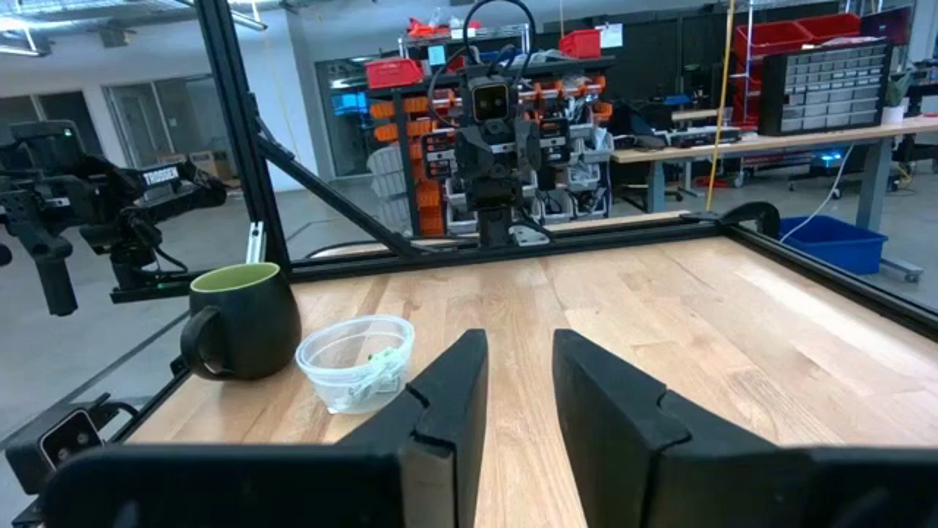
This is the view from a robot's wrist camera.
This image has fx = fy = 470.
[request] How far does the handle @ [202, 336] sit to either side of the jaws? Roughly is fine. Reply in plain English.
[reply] The side offset from the fingertips to the handle @ [202, 336] works out to 10in to the left.
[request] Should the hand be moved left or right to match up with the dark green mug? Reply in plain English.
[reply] In this image, the dark green mug sits on the gripper's left.
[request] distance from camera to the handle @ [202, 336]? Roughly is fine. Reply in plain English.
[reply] Seen from the camera, the handle @ [202, 336] lies at a depth of 17in.
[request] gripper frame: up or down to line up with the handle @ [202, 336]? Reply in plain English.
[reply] In the tool frame, pointing straight at the handle @ [202, 336] requires the gripper to move down.
